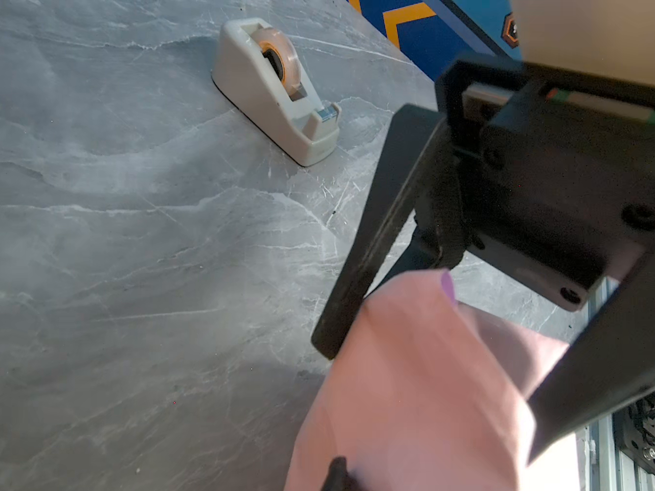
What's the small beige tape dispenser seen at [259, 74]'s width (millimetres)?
64

